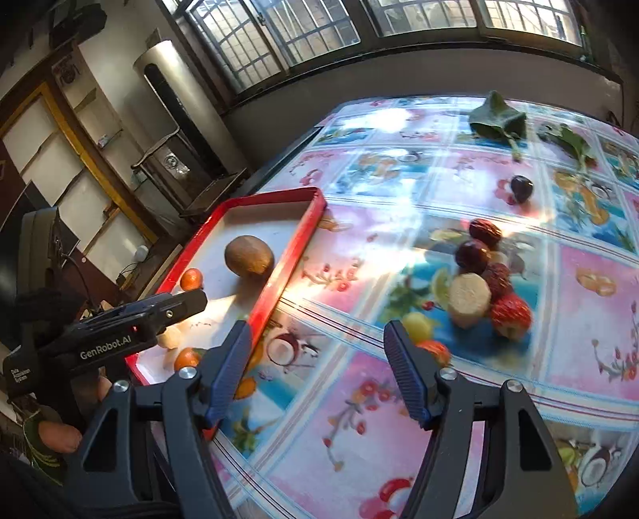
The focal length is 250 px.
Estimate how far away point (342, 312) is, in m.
0.196
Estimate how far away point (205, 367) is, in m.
0.079
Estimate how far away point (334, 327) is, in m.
0.190
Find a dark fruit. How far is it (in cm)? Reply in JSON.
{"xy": [473, 254], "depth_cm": 15.3}
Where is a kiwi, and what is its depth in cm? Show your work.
Location: (249, 258)
Edges: (249, 235), (249, 278)
Apparent size = 278 - 235 = 43 px
Actual size: about 4.4 cm
Distance from the camera = focal length * actual size / apparent size = 250 * 4.4 / 43 = 25.6 cm
